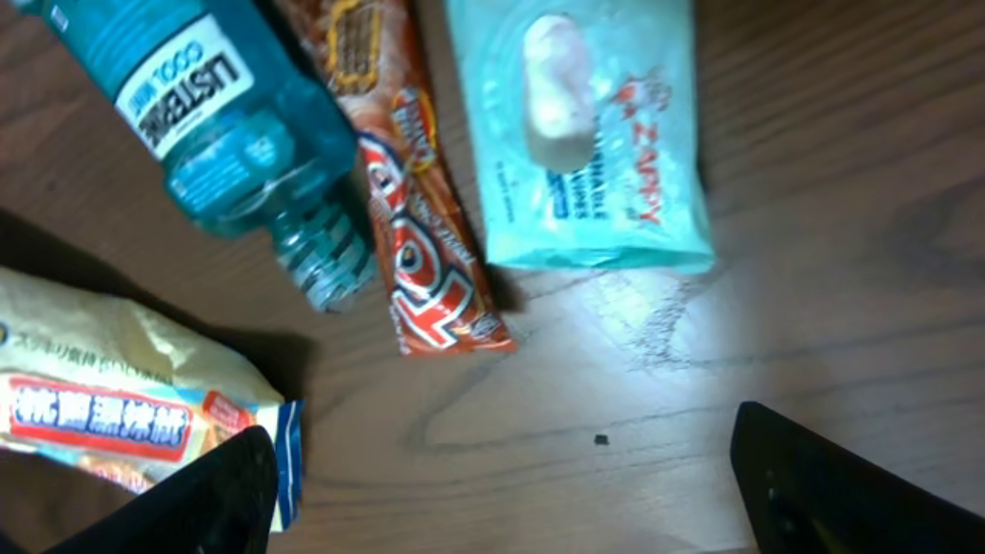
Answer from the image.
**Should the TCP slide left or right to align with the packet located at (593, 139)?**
Right

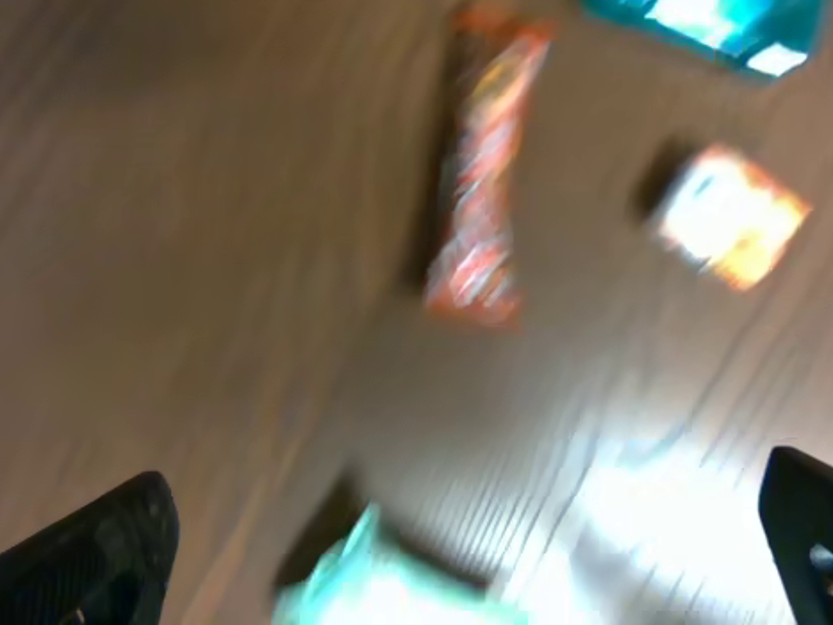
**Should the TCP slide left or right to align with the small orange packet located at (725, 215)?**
Right

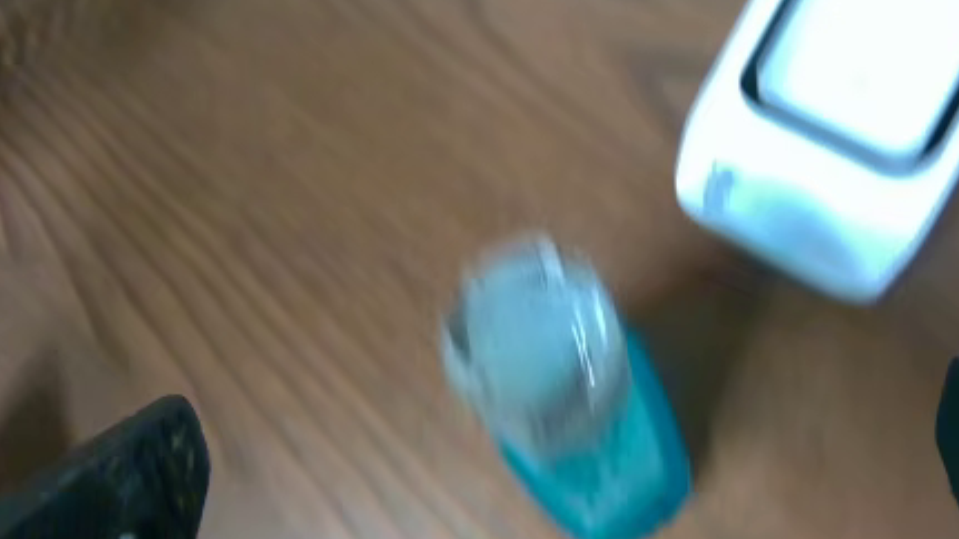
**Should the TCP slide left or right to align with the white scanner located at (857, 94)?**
Right

